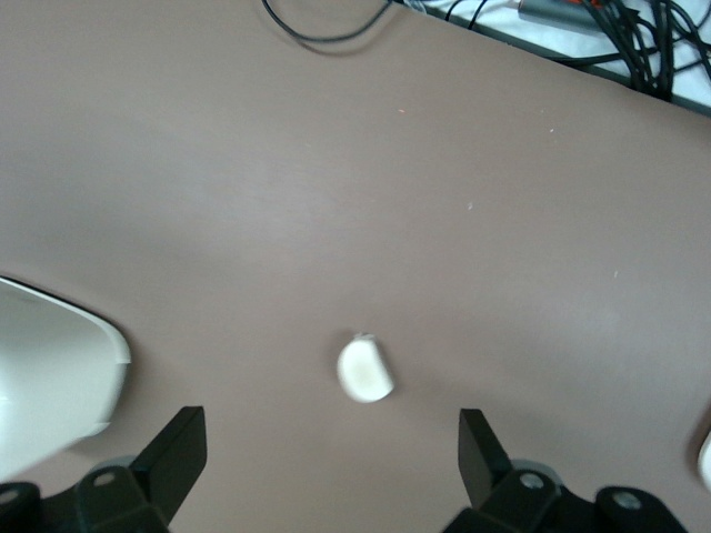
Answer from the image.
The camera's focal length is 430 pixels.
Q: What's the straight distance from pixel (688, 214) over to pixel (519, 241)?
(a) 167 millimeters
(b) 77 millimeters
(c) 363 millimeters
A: a
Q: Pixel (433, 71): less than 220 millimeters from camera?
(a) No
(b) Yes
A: a
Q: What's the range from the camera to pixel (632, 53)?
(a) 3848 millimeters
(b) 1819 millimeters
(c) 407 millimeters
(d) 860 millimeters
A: c
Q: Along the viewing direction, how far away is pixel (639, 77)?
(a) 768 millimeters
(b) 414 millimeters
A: b
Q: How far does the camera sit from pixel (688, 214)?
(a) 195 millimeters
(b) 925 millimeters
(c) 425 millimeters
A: c
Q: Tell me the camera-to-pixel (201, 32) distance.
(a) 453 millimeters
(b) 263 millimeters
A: a
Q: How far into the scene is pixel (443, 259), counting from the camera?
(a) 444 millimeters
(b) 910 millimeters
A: a
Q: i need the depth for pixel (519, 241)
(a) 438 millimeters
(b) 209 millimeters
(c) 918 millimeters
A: a
